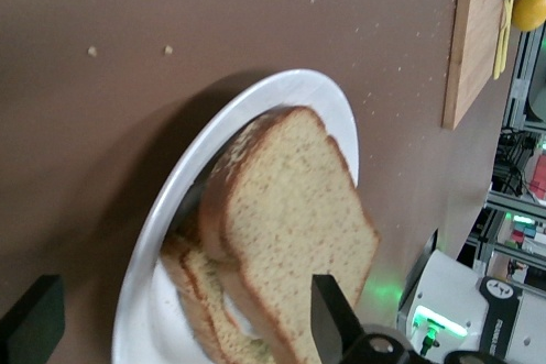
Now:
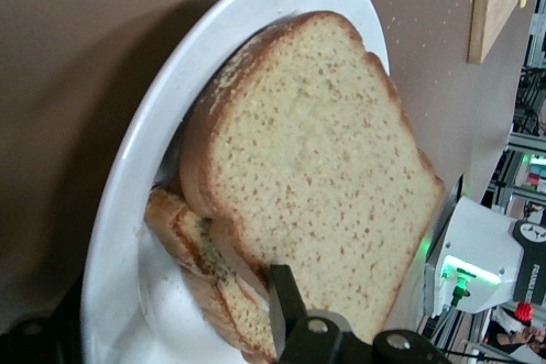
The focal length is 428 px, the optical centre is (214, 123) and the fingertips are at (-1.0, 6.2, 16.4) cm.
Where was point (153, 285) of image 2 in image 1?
[158, 306]
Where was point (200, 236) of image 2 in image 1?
[199, 270]
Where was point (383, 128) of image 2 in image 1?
[339, 192]
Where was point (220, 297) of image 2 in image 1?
[209, 319]
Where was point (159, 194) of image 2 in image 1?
[170, 236]
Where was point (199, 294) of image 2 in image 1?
[193, 316]
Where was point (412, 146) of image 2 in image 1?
[358, 206]
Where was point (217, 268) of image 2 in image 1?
[209, 296]
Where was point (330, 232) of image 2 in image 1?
[304, 272]
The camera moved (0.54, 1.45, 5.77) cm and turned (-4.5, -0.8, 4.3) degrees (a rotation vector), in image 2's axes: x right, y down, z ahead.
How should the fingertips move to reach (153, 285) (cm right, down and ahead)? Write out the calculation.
Match in image 1: (158, 306)
Lens distortion: small
Without the rotation = (158, 306) rotated by (4.5, 0.8, -4.3) degrees = (178, 271)
Disparity in x = 178 - 153 = 25 px
Pixels from centre = 178 - 214 = -36 px
Depth = (focal length * move right - pixels from centre * move ahead) / disparity = (428 * 0.54 - (-36) * 5.77) / 25 = (231.12 - (-207.72)) / 25 = 438.84 / 25 = 17.6 cm
Right of the camera = (x - centre x) * depth / focal length = (153 - 214) * 17.6 / 428 = -2.5 cm
Down from the camera = (y - centre y) * depth / focal length = (285 - 123) * 17.6 / 428 = 6.7 cm
Offset = (right, down, depth) - fingertips = (-2.5, 6.7, 17.6) - (-1.0, 6.2, 16.4) = (-1.5, 0.5, 1.2) cm
Is that point where the fingertips would close? maybe
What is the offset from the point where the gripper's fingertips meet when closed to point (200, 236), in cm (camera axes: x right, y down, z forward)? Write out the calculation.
Match in image 1: (199, 270)
Lens distortion: small
Without the rotation = (199, 270) rotated by (4.5, 0.8, -4.3) degrees = (215, 234)
Disparity in x = 215 - 200 = 15 px
Pixels from centre = 215 - 214 = 1 px
Depth = (focal length * move right - pixels from centre * move ahead) / disparity = (428 * 0.54 - 1 * 5.77) / 15 = (231.12 - 5.77) / 15 = 225.35 / 15 = 15.0 cm
Right of the camera = (x - centre x) * depth / focal length = (200 - 214) * 15.0 / 428 = -0.5 cm
Down from the camera = (y - centre y) * depth / focal length = (236 - 123) * 15.0 / 428 = 4.0 cm
Offset = (right, down, depth) - fingertips = (-0.5, 4.0, 15.0) - (-1.0, 6.2, 16.4) = (0.5, -2.2, -1.4) cm
Is that point where the fingertips would close? no
